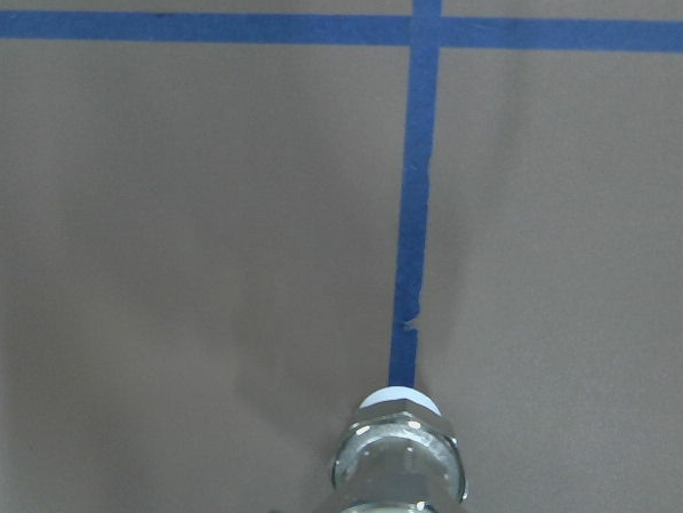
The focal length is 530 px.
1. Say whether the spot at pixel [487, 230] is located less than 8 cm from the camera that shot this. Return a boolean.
False
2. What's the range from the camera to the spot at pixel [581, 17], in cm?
About 17.9 cm
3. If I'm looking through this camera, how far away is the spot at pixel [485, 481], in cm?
About 20.8 cm
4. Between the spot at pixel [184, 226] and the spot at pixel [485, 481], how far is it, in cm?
About 15.5 cm
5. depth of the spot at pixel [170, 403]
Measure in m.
About 0.217 m
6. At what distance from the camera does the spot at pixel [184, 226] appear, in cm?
About 20.5 cm
